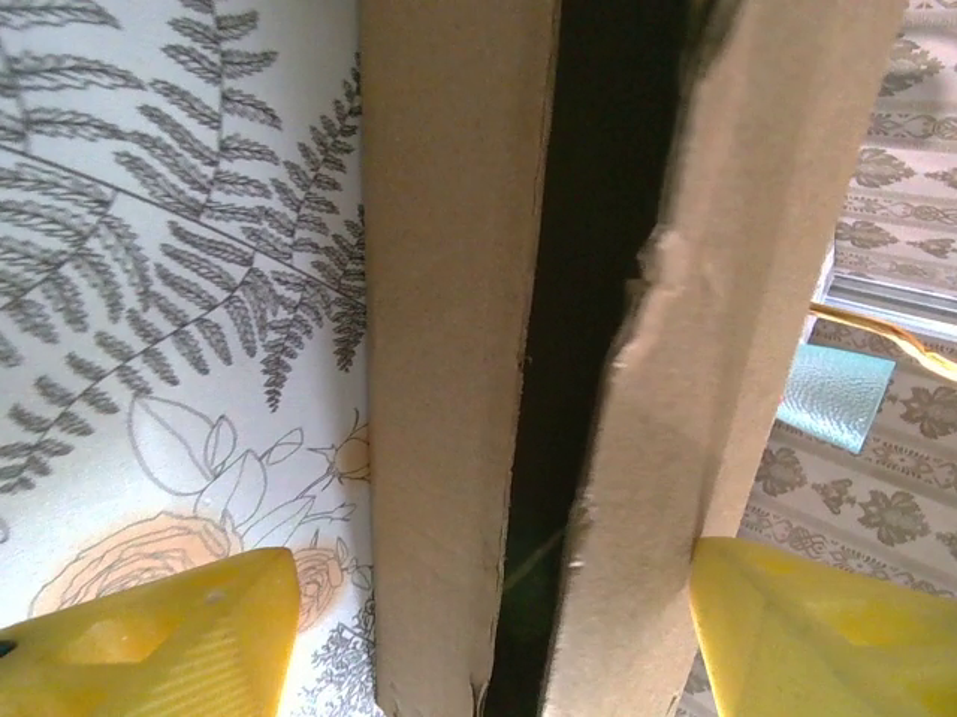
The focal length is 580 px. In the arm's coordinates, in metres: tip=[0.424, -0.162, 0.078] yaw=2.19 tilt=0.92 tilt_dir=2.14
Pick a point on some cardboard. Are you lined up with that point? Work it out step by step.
Cardboard: pixel (456, 82)
Going straight down, the gripper lands at: (274, 443)
Offset right in the image ≈ 0.021 m
Offset up in the image ≈ 0.070 m
Image right, in the arm's axes = (cos(yaw), sin(yaw)) = (cos(2.19), sin(2.19)) = (-0.580, 0.814)
Image up, in the arm's axes = (-sin(yaw), cos(yaw)) = (-0.814, -0.580)
Move = offset right × image right + offset up × image up = 0.021 × (-0.580, 0.814) + 0.070 × (-0.814, -0.580) = (-0.069, -0.024) m
New position = tip + move = (0.424, -0.162) + (-0.069, -0.024) = (0.355, -0.186) m
Length of the move = √((-0.069)² + (-0.024)²) = 0.073 m
Lined up (within 0.02 m)? 0.073 ≥ 0.02, so no
